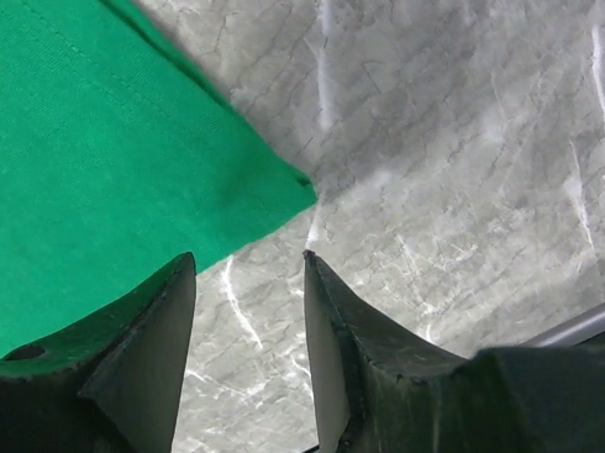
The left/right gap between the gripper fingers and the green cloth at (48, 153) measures 6.3 centimeters left.
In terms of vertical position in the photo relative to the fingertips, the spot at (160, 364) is further down.
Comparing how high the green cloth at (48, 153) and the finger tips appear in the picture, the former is higher.
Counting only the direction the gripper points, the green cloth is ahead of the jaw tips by 2.8 centimeters.
